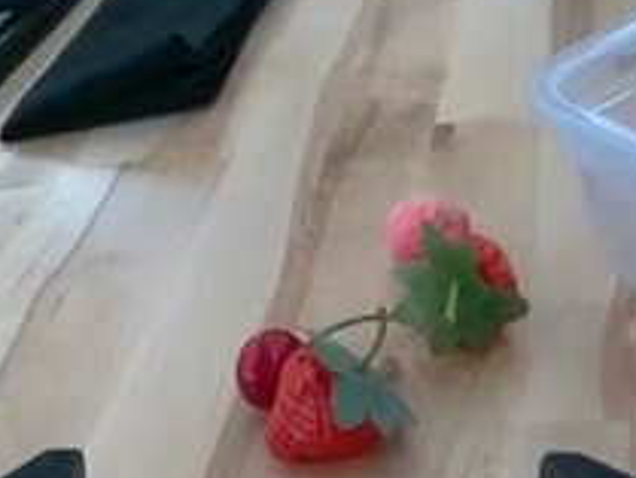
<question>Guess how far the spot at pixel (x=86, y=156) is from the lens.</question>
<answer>Approx. 49.2 centimeters</answer>
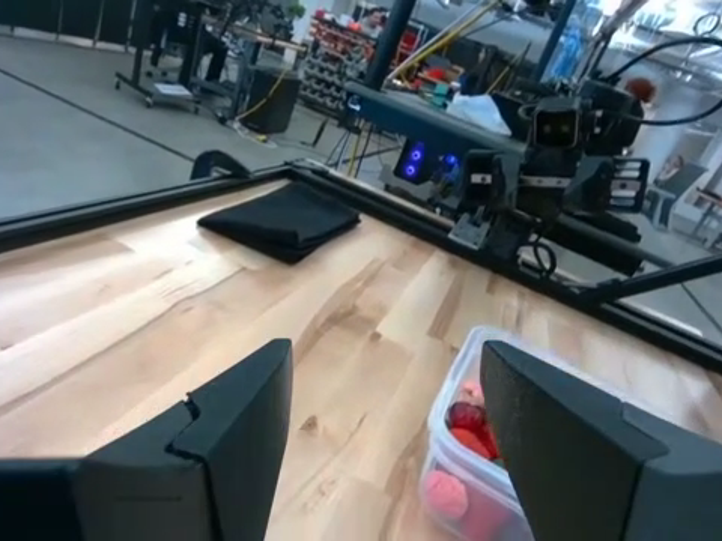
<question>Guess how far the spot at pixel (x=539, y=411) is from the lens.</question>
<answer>Approx. 8.2 centimeters</answer>
